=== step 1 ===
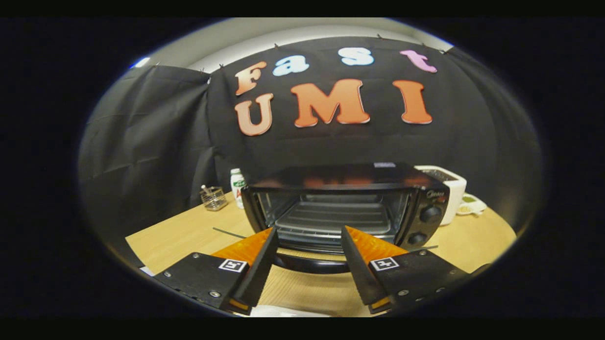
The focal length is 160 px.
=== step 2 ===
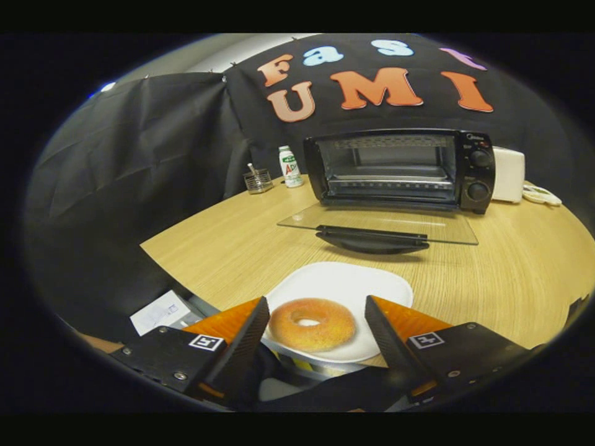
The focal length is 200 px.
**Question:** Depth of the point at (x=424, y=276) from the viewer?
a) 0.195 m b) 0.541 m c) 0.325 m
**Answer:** a

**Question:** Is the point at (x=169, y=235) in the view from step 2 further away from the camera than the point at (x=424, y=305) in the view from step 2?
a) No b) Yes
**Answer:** b

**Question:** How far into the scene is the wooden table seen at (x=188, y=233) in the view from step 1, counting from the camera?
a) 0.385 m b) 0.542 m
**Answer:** a

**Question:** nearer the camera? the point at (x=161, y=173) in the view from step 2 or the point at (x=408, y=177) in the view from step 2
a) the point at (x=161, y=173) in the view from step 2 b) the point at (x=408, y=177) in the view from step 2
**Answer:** b

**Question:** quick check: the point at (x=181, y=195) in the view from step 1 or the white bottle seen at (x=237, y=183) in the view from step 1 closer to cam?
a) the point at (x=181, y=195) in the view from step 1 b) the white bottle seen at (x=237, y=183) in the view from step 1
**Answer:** b

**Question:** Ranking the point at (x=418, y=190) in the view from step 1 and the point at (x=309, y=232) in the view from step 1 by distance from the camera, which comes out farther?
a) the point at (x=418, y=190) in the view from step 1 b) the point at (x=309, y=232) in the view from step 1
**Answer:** b

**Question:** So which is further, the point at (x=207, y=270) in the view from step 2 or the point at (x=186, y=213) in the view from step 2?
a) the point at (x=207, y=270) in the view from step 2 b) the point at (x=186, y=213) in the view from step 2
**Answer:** b

